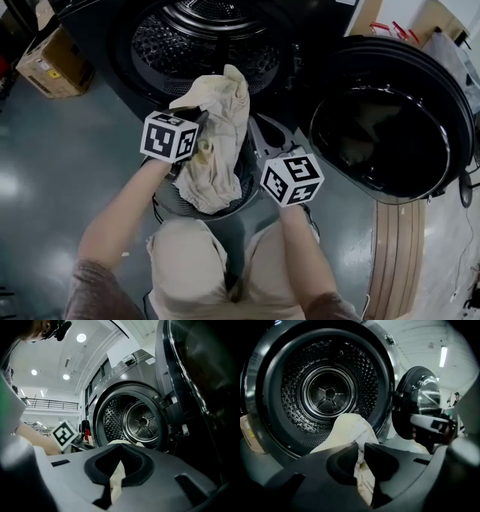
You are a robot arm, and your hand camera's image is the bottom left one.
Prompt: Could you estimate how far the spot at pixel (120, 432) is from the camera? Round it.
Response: Close to 67 centimetres.

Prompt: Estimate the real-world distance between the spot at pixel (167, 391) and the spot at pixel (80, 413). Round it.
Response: 534 centimetres

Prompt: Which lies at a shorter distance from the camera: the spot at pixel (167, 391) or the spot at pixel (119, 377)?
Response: The spot at pixel (167, 391) is nearer.

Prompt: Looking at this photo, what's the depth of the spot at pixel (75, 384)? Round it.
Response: Roughly 407 centimetres from the viewpoint.

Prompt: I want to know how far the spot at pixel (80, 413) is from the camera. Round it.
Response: 419 centimetres or so.

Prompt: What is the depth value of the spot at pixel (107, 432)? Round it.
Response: I'd say 55 centimetres.

